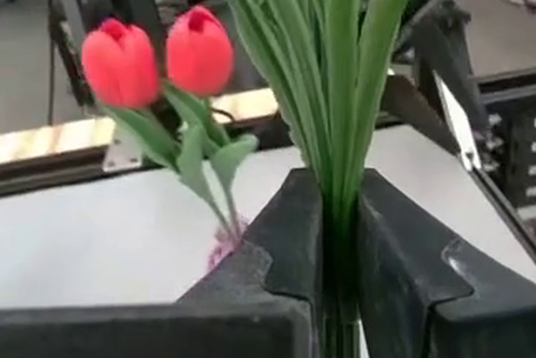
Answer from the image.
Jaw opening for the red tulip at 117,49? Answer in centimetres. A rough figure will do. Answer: roughly 3 cm
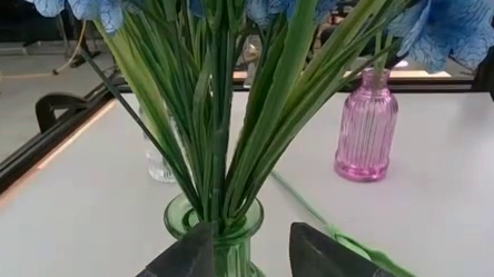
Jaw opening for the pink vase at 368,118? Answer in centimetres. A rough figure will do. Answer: roughly 6 cm
